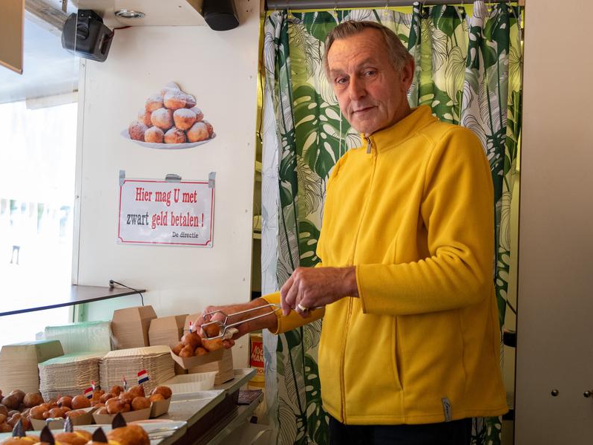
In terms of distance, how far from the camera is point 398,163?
1.62m

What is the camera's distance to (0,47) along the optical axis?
5.58 ft

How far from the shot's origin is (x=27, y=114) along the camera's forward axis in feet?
8.69

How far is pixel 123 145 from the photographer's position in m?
3.15

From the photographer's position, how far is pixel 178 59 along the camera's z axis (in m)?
3.10

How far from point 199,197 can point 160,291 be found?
50 centimetres

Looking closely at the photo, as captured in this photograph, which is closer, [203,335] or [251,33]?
[203,335]

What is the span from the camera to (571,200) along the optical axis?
2.70 meters

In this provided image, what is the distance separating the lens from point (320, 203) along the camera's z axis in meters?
2.95

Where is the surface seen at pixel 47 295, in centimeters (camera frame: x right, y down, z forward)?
(-107, 31, 268)

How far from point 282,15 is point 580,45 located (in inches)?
51.9

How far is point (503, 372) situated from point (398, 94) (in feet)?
5.23

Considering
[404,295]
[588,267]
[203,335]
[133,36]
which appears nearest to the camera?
[404,295]

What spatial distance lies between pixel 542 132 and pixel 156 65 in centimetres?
186

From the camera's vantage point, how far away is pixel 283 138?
288 cm

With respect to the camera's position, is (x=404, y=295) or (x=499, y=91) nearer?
(x=404, y=295)

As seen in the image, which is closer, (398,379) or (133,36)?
(398,379)

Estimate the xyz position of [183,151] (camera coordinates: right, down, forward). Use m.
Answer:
(-0.56, -0.35, 3.08)

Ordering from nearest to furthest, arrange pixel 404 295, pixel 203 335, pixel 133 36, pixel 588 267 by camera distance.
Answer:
pixel 404 295, pixel 203 335, pixel 588 267, pixel 133 36

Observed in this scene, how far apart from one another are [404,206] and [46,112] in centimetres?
198

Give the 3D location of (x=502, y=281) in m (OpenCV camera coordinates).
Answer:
(0.89, 0.25, 2.70)

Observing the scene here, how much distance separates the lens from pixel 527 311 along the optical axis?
2.72m

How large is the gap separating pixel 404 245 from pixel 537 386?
5.06 ft
